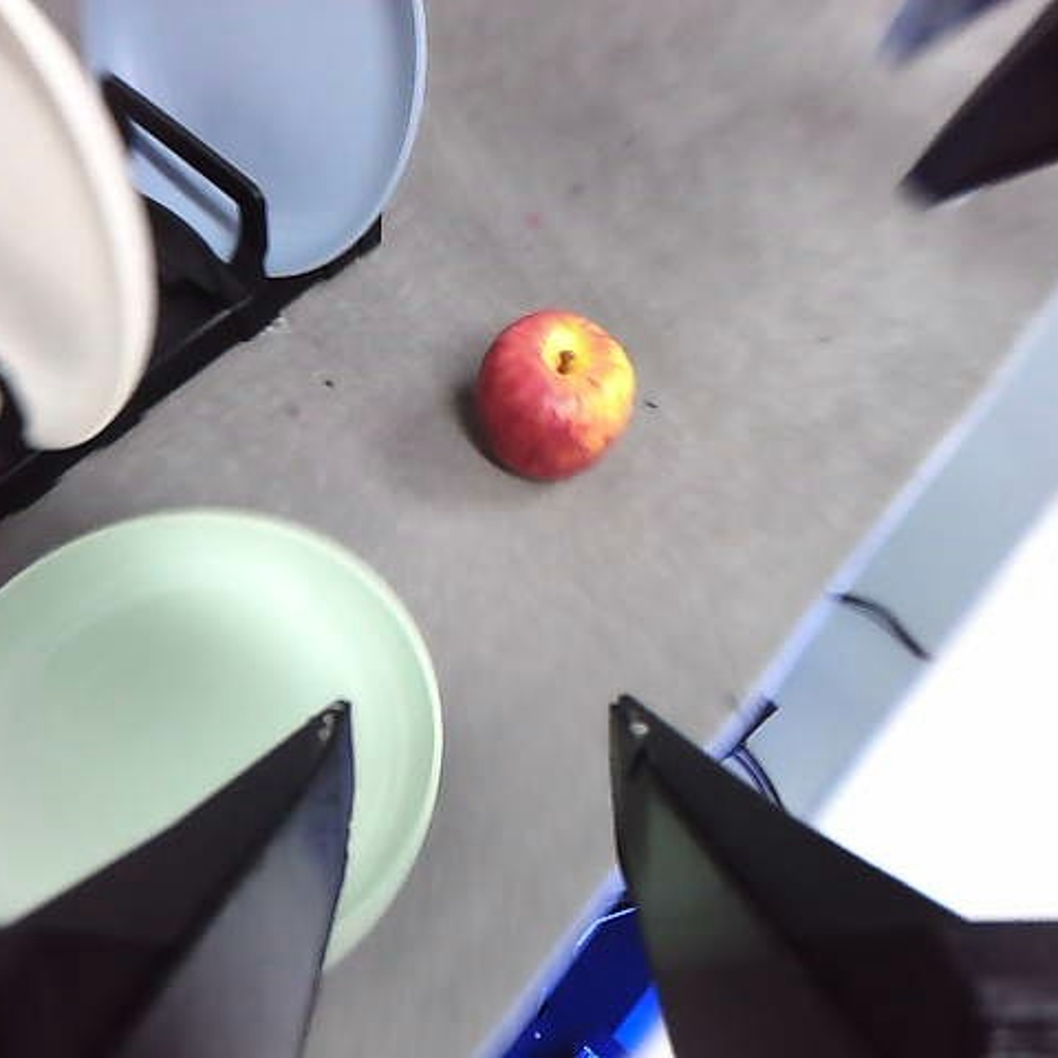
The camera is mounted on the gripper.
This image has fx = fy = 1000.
Teleop here, how wide is the apple located at (552, 380) so I can set the jaws?
Answer: 0.071 meters.
what is distance of the green plate located at (170, 644) to the camera
Answer: 0.425 meters.
What depth does the camera see the apple located at (552, 380) at?
Answer: 0.440 meters.
Say how far the apple located at (552, 380) is from the green plate located at (170, 644).
Answer: 0.200 meters.
